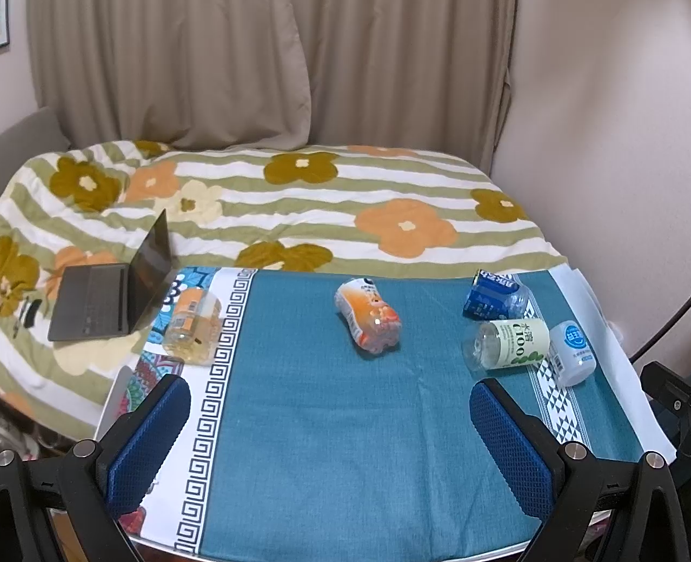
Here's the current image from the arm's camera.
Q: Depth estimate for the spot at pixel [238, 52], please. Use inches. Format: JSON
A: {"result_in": 41}
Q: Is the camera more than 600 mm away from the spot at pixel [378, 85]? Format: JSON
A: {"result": true}
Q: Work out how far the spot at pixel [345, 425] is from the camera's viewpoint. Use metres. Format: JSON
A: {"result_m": 0.34}
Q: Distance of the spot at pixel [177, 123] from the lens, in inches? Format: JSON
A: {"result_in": 51}
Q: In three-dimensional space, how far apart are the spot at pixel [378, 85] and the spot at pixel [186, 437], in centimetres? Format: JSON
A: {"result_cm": 145}
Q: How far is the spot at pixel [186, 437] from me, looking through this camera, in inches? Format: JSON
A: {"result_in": 12}
